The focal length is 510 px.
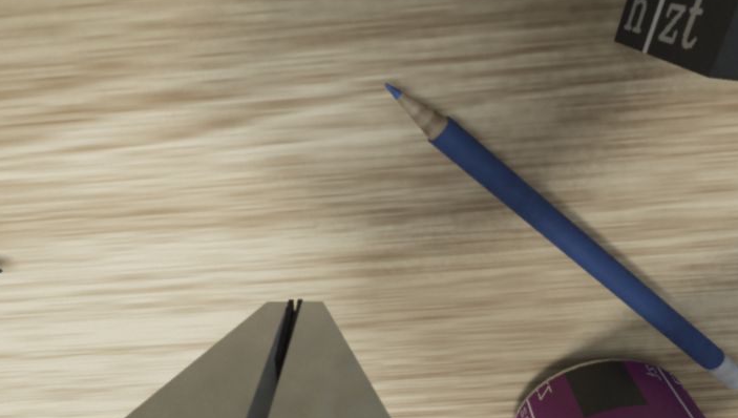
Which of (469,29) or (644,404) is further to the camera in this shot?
(644,404)

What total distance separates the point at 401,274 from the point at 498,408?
59mm

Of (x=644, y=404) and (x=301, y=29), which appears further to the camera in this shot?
(x=644, y=404)

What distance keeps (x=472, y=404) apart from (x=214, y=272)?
8.8 cm

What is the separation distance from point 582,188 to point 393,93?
53 millimetres

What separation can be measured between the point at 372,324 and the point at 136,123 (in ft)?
0.260

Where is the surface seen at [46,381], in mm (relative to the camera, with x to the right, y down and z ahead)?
(-97, 52, 155)

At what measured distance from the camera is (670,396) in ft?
0.438

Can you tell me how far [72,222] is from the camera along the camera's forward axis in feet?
0.426

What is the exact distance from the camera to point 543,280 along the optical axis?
13.7 cm

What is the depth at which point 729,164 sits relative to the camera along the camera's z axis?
122 mm

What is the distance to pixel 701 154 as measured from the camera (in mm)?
121

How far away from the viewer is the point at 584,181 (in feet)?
0.407

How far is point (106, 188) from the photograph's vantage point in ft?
0.412

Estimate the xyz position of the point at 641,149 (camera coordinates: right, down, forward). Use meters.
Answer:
(0.064, -0.014, 0.120)

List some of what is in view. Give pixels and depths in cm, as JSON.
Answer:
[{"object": "pen", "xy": [569, 238], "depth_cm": 12.3}]

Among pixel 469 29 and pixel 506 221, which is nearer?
pixel 469 29

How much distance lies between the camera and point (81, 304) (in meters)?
0.141
